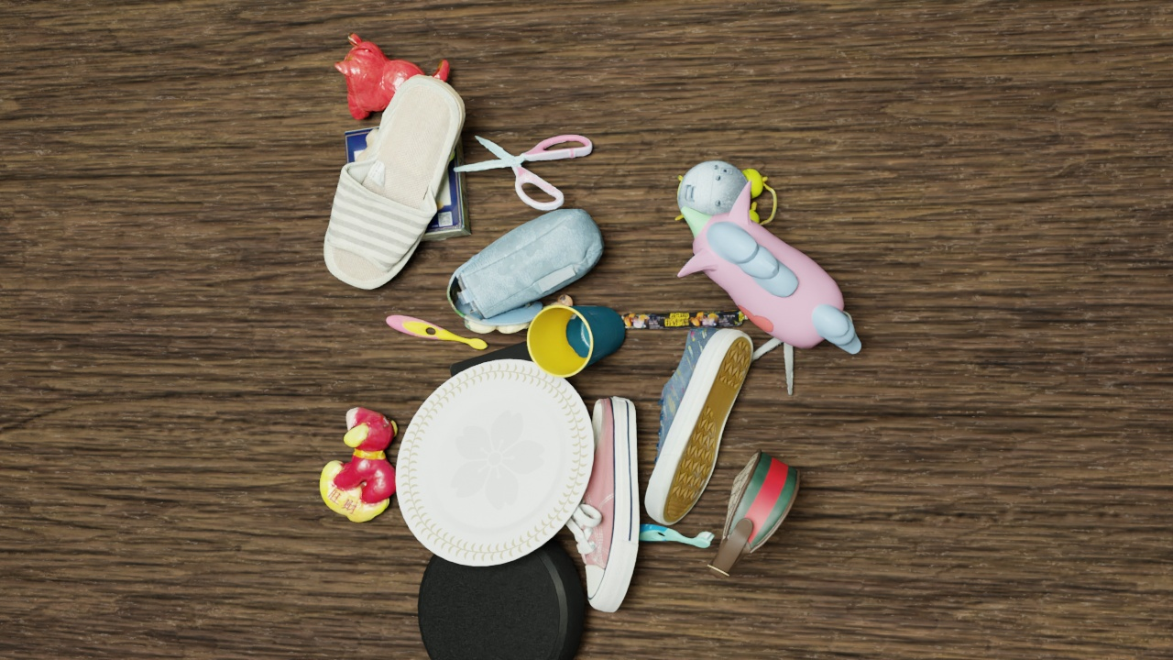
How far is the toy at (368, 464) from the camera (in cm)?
101.3
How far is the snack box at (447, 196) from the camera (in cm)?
104.7
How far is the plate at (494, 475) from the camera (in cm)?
95.9
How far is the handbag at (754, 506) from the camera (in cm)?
89.1
